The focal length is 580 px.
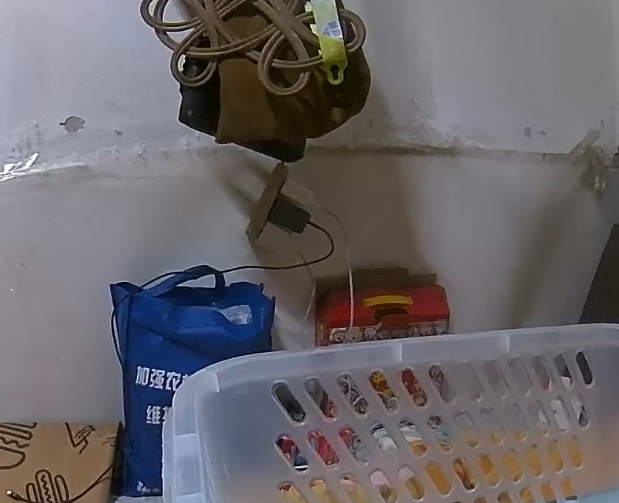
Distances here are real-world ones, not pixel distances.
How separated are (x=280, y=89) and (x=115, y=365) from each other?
1.764 ft

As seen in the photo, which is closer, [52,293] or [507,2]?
[52,293]

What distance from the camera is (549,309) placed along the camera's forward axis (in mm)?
1217

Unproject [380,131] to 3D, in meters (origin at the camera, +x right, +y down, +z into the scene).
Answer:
(0.132, -0.222, 1.031)

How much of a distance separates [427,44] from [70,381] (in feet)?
2.940

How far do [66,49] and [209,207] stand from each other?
360 millimetres

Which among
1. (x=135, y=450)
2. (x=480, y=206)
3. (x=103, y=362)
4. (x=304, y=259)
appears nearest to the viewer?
(x=135, y=450)

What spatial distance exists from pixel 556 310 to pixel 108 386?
0.966 meters

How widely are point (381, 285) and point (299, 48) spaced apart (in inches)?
19.84

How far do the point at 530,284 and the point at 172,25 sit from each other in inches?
34.60

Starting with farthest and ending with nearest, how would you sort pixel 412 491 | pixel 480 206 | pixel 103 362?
1. pixel 480 206
2. pixel 103 362
3. pixel 412 491

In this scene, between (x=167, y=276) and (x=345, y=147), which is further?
(x=345, y=147)

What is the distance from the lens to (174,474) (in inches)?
6.54

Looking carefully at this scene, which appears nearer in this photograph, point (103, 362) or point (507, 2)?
point (103, 362)

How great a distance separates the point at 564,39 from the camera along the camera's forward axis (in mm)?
1131

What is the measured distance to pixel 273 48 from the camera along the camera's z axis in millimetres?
714

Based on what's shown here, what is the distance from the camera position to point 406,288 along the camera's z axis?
1077mm

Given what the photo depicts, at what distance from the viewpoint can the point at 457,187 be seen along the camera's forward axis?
109.8 cm

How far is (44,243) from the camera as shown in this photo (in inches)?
33.91

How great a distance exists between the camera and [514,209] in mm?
1150

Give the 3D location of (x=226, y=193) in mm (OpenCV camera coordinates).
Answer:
(-135, -98, 954)

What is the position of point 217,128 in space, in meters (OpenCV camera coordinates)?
(-0.117, -0.167, 0.750)

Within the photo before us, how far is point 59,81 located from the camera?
33.02 inches
